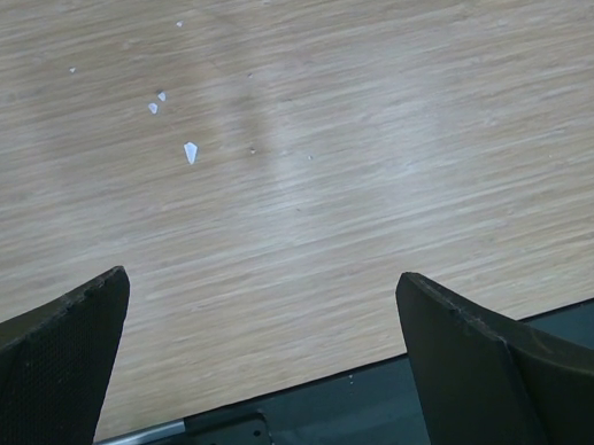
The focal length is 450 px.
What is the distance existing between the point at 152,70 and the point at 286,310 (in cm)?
21.7

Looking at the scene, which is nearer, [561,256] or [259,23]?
[259,23]

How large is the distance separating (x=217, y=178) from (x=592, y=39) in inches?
12.59

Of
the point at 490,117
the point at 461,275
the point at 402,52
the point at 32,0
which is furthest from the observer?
the point at 461,275

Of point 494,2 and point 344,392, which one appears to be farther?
point 344,392

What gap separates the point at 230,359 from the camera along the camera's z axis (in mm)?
386

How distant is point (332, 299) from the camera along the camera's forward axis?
0.389m

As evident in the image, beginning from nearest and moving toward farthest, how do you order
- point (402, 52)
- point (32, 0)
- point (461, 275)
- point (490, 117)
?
point (32, 0) < point (402, 52) < point (490, 117) < point (461, 275)

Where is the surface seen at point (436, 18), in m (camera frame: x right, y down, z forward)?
(0.105, -0.154, 0.343)

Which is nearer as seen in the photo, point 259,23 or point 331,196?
point 259,23

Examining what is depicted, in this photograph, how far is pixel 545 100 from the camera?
1.233 ft

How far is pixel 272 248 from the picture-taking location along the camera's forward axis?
367 mm

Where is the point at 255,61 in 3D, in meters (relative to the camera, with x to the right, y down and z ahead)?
(-0.030, -0.118, 0.328)

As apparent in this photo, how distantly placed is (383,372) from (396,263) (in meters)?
0.105

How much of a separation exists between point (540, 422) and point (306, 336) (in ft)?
1.075

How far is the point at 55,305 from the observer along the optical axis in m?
0.106

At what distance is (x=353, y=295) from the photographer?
391 mm

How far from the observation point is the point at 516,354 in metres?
0.082

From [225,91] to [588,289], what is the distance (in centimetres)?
37.9

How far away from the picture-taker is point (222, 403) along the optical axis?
39.6 cm

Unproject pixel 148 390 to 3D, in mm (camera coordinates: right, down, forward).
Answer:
(-127, 144, 380)

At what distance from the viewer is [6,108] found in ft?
1.001

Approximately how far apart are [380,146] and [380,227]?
0.067 metres
